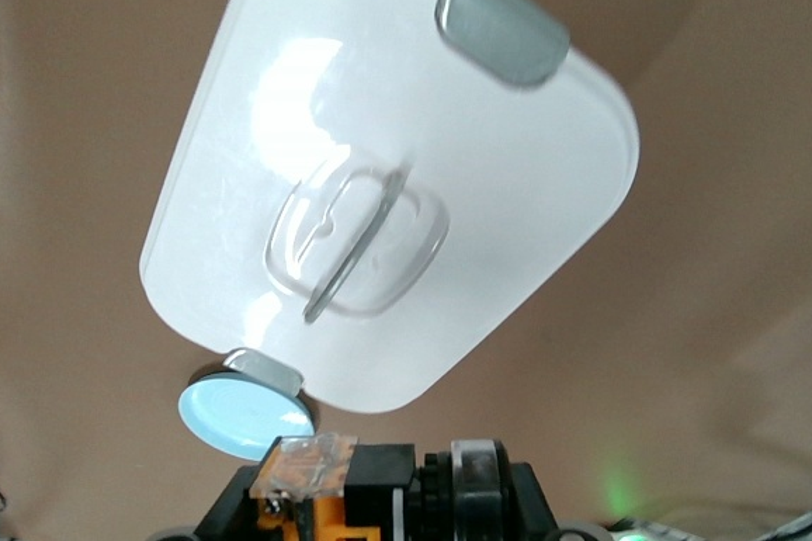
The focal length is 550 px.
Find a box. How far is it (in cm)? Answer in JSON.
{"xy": [431, 117], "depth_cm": 28.8}
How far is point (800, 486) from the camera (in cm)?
74.1
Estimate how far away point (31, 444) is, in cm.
87.7
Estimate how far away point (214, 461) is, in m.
0.849
